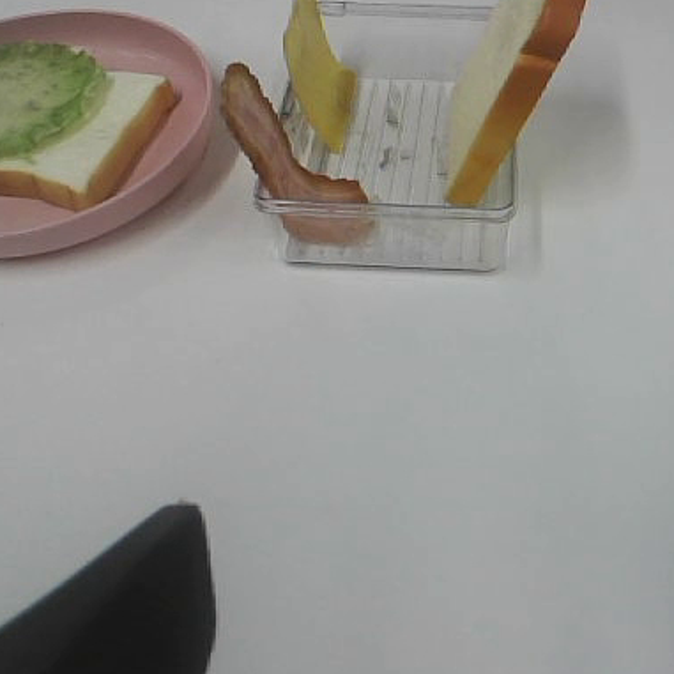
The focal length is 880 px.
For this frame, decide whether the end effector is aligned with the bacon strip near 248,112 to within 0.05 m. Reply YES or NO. NO
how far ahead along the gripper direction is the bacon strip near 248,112 0.347 m
